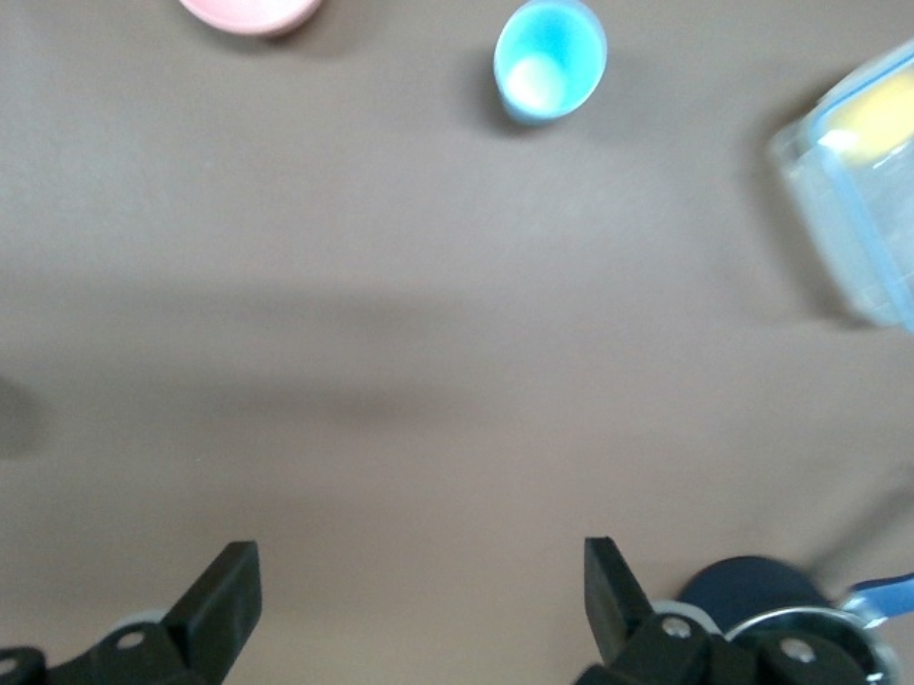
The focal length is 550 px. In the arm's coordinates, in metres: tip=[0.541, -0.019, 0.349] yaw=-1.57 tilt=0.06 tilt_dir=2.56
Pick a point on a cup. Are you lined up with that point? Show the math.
Cup: pixel (550, 49)
Where the gripper would land: (457, 345)
Error right in the image ≈ 0.081 m
Error up in the image ≈ 0.253 m
Image right, in the arm's axes = (cos(yaw), sin(yaw)) = (cos(-1.57), sin(-1.57)) = (0.001, -1.000)
Image up, in the arm's axes = (-sin(yaw), cos(yaw)) = (1.000, 0.001)
Move = error right × image right + error up × image up = 0.081 × (0.001, -1.000) + 0.253 × (1.000, 0.001) = (0.253, -0.081) m
Goal = tip + move = (0.541, -0.019) + (0.253, -0.081) = (0.794, -0.100) m
Distance to move = √(0.253² + (-0.081)²) = 0.266 m
Lined up (within 0.02 m)? 0.266 ≥ 0.02, so no
